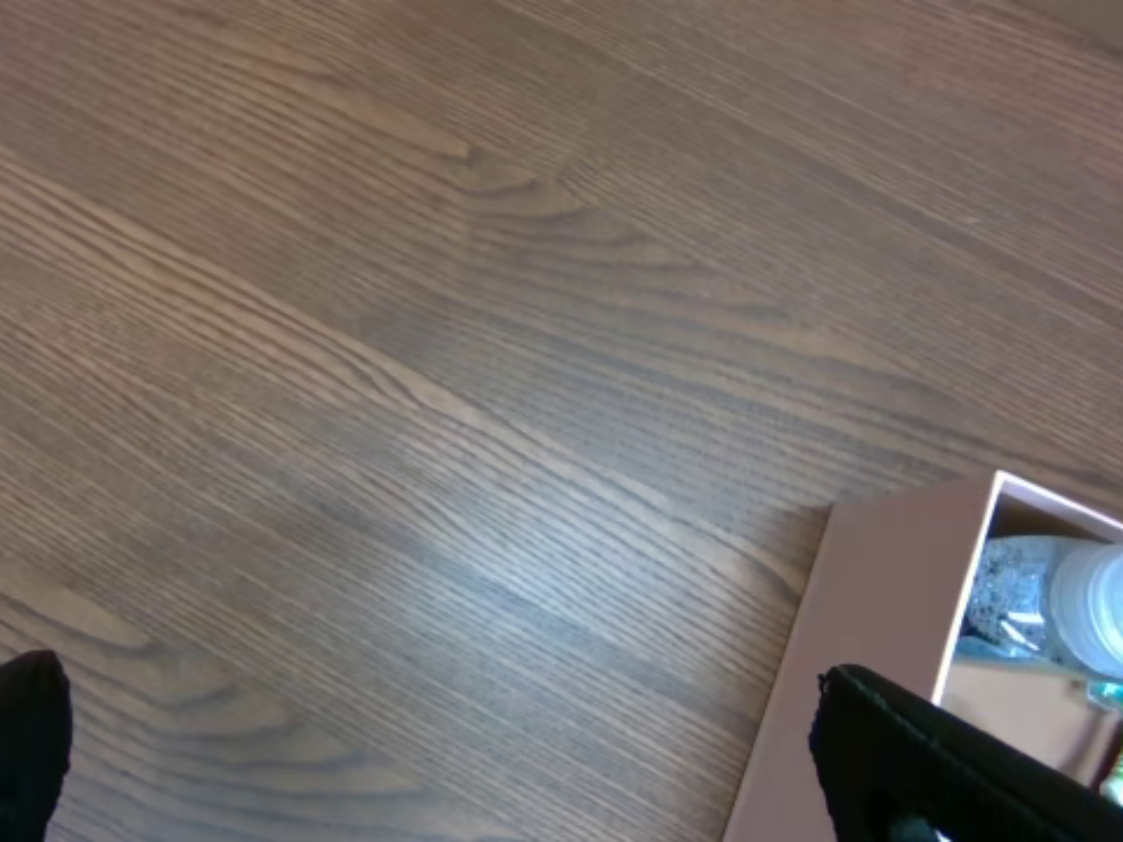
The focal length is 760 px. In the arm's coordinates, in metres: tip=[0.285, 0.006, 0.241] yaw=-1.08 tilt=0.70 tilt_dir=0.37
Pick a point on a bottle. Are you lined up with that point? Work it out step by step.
Bottle: pixel (1079, 604)
Going straight down, the gripper lands at: (387, 632)
Offset right in the picture ~ 0.217 m
Offset up in the picture ~ 0.013 m
Picture right, in the arm's axes = (cos(yaw), sin(yaw)) = (cos(-1.08), sin(-1.08)) = (0.471, -0.882)
Picture up, in the arm's axes = (-sin(yaw), cos(yaw)) = (0.882, 0.471)
Move = offset right * picture right + offset up * picture up = 0.217 * (0.471, -0.882) + 0.013 * (0.882, 0.471) = (0.114, -0.185) m
Goal = tip + move = (0.285, 0.006) + (0.114, -0.185) = (0.399, -0.179) m
Length of the move = sqrt(0.114**2 + (-0.185)**2) = 0.217 m
Lined up (within 0.02 m)? 0.217 >= 0.02, so no
